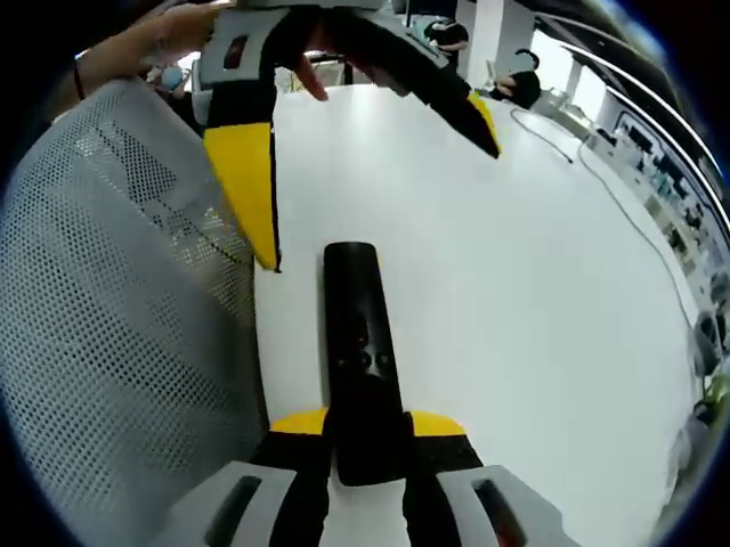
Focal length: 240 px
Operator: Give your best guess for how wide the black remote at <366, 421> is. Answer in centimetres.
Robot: 3.6
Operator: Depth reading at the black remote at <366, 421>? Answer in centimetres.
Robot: 10.9
